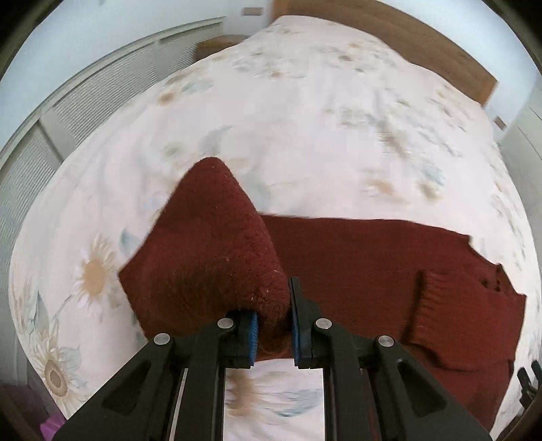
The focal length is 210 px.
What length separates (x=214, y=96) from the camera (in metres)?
0.454

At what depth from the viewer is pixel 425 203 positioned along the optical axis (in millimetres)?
362

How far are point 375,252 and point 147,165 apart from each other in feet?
1.353

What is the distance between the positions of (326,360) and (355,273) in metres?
0.155

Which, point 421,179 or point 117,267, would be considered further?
point 421,179

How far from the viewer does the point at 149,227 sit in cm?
28.0

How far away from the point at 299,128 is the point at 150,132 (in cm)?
34.7

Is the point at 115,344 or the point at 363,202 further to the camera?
the point at 363,202

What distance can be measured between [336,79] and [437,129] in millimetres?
470

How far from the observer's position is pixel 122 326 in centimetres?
20.6

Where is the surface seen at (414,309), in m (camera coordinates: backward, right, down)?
(-0.195, 0.171, 0.101)

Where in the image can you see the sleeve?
(210, 244)

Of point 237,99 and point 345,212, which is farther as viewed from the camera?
point 237,99

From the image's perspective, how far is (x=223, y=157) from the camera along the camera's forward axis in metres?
0.349

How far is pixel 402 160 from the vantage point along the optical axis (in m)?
0.421

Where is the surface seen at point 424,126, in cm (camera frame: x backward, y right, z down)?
(-56.3, 56.9, -37.7)

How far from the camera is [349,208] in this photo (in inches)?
12.98

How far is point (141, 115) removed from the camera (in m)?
0.426
